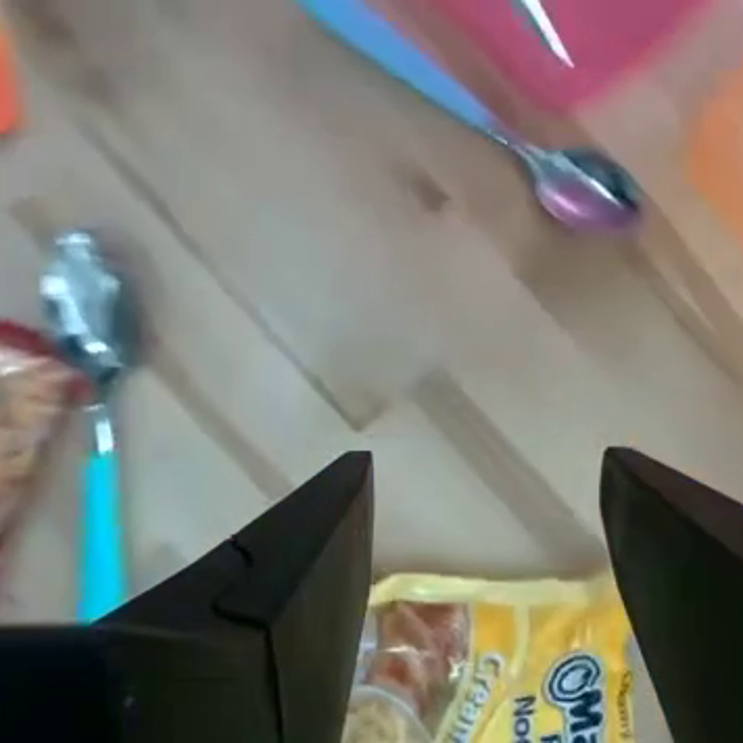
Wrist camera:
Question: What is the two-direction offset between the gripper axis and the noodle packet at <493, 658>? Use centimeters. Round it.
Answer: To line the gripper up with the noodle packet at <493, 658> in its own frame, it should move 1 cm to the right and 13 cm down.

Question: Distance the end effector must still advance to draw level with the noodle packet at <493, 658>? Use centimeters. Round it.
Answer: Only counting the approach direction, the noodle packet at <493, 658> is forward of the fingertip plane by 10 cm.

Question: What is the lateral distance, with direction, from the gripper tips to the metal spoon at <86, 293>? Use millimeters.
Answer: For the fingers to line up with the metal spoon at <86, 293>, the hand should shift 138 mm to the left.

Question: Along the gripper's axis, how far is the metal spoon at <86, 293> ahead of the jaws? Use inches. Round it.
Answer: The metal spoon at <86, 293> lies ahead of the gripper tips, along the gripper axis, by 6 in.

